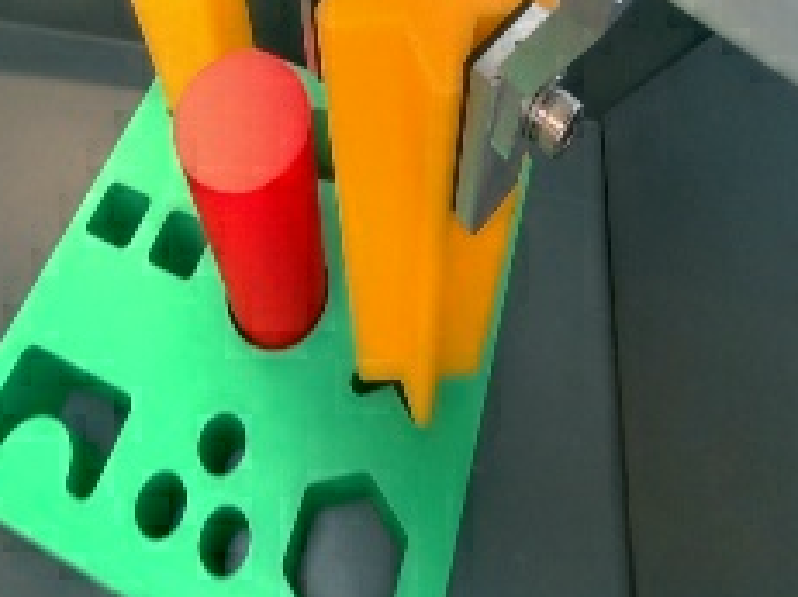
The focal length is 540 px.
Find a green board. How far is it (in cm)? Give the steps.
Pixel: (157, 419)
Edge pixels: (38, 278), (458, 525)
Size in the image = √((458 − 38)² + (525 − 278)²) = 487 px
True size ≈ 22.8 cm
Depth = focal length × true size / size in the image = 540 × 22.8 / 487 = 25.3 cm
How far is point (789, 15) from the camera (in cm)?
6.1
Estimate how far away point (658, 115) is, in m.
0.352
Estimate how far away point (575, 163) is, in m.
0.378
